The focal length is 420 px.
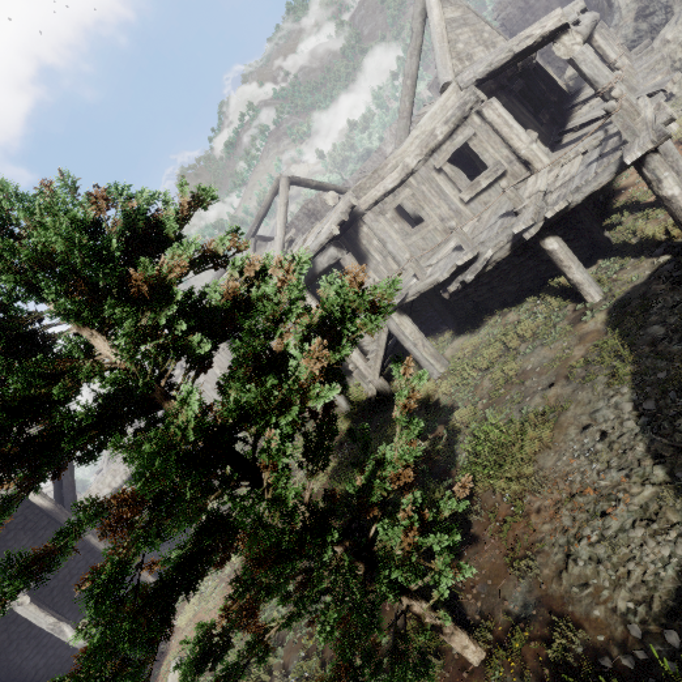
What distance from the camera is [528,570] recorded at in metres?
5.73

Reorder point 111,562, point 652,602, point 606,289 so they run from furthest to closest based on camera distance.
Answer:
1. point 606,289
2. point 652,602
3. point 111,562

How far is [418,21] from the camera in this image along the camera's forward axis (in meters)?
13.0

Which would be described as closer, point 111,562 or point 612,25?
point 111,562

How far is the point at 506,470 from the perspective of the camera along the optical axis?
282 inches

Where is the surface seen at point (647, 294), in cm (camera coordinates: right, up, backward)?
(608, 92, -802)

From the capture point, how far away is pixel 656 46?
1419cm

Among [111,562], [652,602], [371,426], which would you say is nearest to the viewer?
[111,562]

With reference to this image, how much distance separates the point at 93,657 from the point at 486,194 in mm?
11842

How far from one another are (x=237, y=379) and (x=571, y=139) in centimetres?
1192

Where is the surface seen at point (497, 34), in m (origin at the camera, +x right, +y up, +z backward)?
(5.64, 10.99, -14.84)

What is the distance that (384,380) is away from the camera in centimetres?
1445

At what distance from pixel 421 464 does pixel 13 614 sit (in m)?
16.9

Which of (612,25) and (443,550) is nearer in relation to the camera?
(443,550)

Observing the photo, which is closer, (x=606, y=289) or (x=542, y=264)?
(x=606, y=289)

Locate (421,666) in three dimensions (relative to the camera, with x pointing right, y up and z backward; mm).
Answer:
(806, -3228, -4089)

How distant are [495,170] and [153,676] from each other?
1740 centimetres

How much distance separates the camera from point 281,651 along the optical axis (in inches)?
341

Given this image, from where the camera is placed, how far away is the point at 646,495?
17.1 ft

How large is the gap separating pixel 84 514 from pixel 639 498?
632 centimetres

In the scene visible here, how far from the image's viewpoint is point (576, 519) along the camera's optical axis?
5736 millimetres

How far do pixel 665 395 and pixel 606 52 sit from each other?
11.1m

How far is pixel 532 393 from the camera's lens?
28.0 ft
